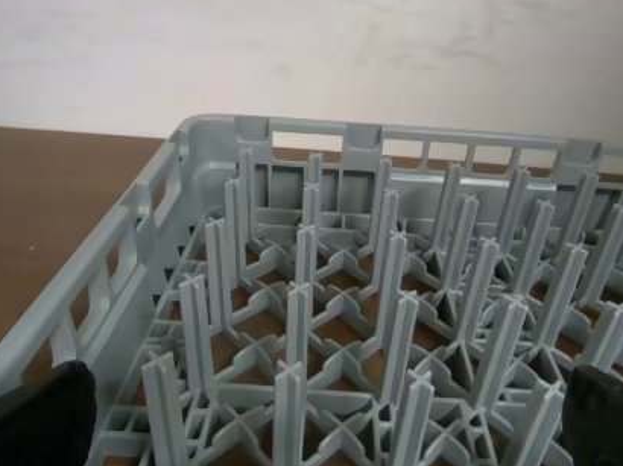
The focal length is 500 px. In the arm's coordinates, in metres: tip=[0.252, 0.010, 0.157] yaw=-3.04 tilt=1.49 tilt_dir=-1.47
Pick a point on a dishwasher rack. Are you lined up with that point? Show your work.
Dishwasher rack: pixel (453, 242)
Where the gripper would land, going straight down: below the image
Gap right in the image ≈ 0.096 m
Gap up in the image ≈ 0.239 m
Image right, in the arm's axes = (cos(yaw), sin(yaw)) = (cos(-3.04), sin(-3.04)) = (-0.995, -0.101)
Image up, in the arm's axes = (-sin(yaw), cos(yaw)) = (0.101, -0.995)
Move = gap right × image right + gap up × image up = 0.096 × (-0.995, -0.101) + 0.239 × (0.101, -0.995) = (-0.071, -0.248) m
Target = tip + move = (0.252, 0.010) + (-0.071, -0.248) = (0.181, -0.238) m
Distance to move = √((-0.071)² + (-0.248)²) = 0.258 m
Lined up (within 0.02 m)? 0.258 ≥ 0.02, so no
